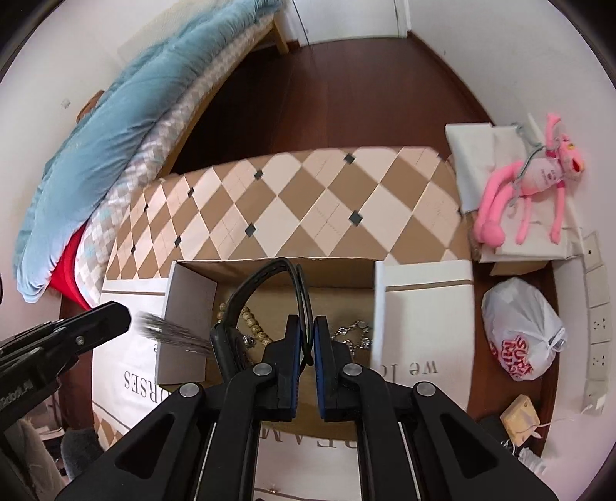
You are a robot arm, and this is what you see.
Operator: depth of the open cardboard box seen at <346, 289>
Robot: 216 mm
Operator: Looking at this photo, is the black watch seen at <225, 350> or the point at <213, 163> farther from where the picture was taken?
Robot: the point at <213, 163>
Operator: whats closer to the camera the point at <182, 301> or the point at <449, 344>
Robot: the point at <449, 344>
Operator: Out of the point at <335, 163> and the point at <427, 92>, which one is the farther away?
Robot: the point at <427, 92>
Operator: Measure how far the point at <335, 163> and the open cardboard box seen at <346, 289> are from each other.
Robot: 155 mm
Operator: Camera-to-point at <256, 64> range?
Robot: 1415 mm
